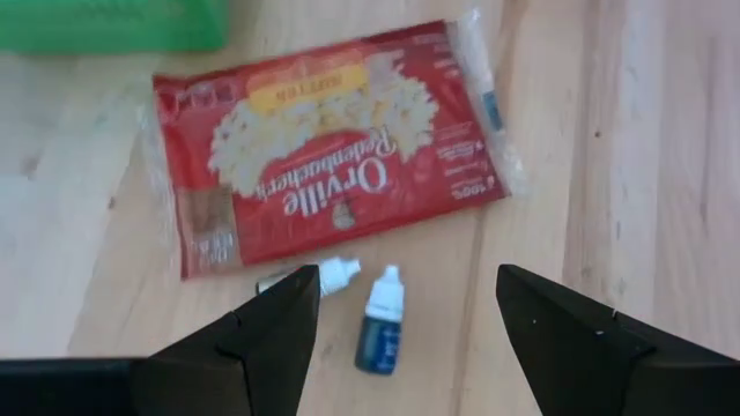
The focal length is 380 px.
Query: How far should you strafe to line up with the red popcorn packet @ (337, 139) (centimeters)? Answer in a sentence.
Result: In the left-right direction, the red popcorn packet @ (337, 139) is displaced from the claw by 2.8 centimeters to the left.
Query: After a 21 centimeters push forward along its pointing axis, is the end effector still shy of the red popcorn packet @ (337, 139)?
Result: no
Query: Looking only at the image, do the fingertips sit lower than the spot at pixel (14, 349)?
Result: No.
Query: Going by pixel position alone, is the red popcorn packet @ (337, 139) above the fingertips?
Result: Yes.
